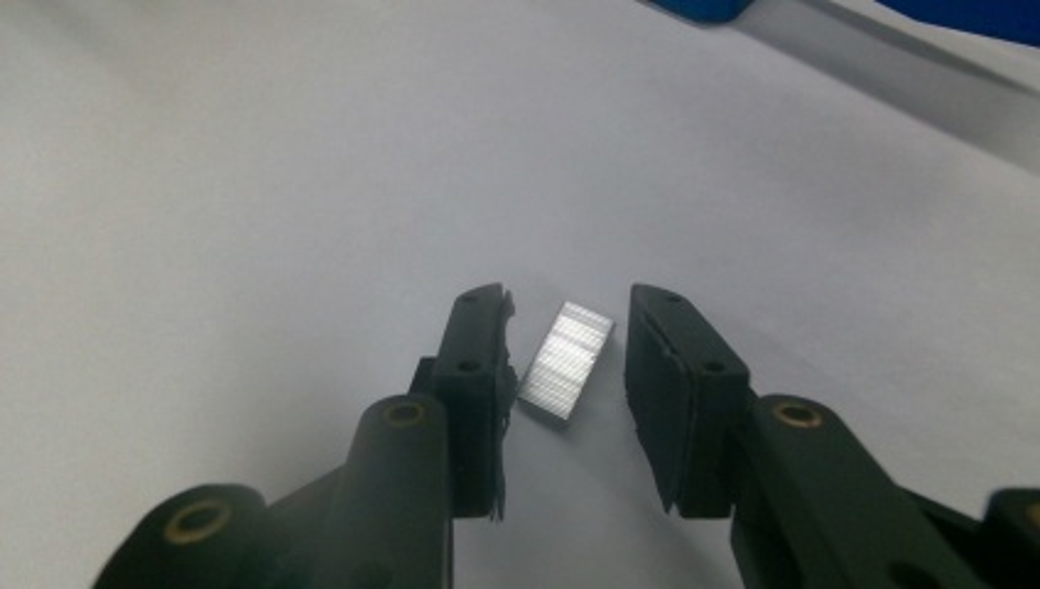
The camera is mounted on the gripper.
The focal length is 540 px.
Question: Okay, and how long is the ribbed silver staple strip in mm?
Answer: 25 mm.

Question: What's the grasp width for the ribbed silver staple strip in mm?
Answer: 12 mm.

